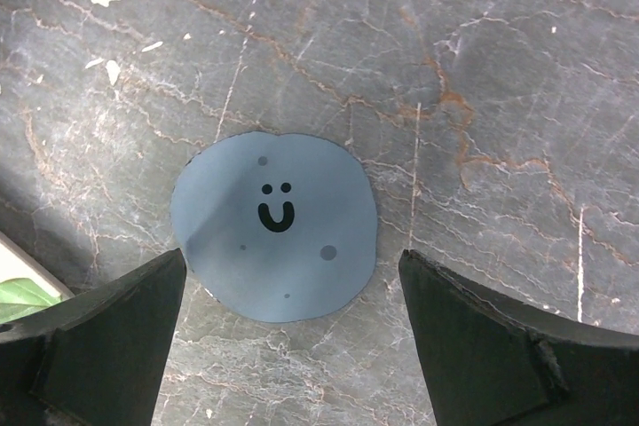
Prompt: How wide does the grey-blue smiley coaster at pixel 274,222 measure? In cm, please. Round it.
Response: 8cm

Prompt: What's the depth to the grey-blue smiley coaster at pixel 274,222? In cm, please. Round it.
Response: 16cm

